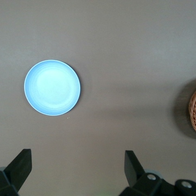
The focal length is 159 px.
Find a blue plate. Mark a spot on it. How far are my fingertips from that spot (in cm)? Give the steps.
Where the fingertips would meet: pixel (78, 159), depth ≈ 16.4 cm
Blue plate: pixel (52, 87), depth ≈ 57.3 cm
Ahead = object depth - fingertip depth = 57.3 - 16.4 = 40.9 cm
Right of the fingertips ≈ -12.1 cm
Down from the fingertips ≈ -10.7 cm
Straight-line distance = √(ahead² + right² + down²) = √(40.9² + (-12.1)² + (-10.7)²) = 44.0 cm
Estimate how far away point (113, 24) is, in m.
0.541
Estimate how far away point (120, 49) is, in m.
0.555
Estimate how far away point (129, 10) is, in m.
0.533
